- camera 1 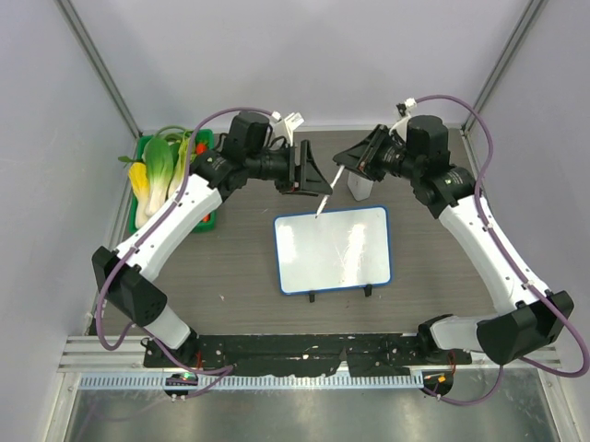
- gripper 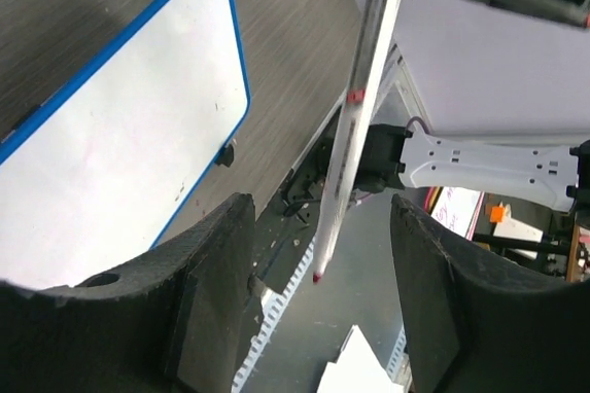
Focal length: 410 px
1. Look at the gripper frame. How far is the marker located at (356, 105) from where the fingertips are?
Close to 0.038 m.
